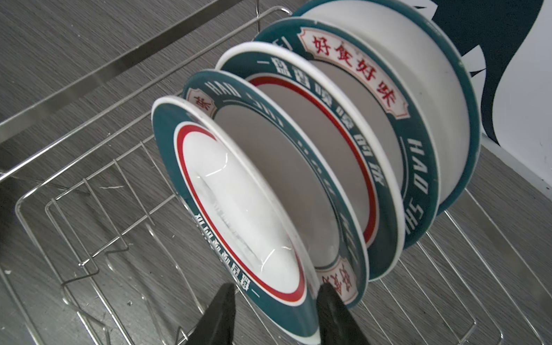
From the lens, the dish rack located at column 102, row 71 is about 274 millimetres away.
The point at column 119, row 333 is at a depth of 246 millimetres.
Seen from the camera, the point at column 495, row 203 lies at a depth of 314 millimetres.
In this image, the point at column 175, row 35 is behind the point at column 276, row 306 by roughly 109 millimetres.
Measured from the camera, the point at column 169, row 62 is 285 millimetres away.
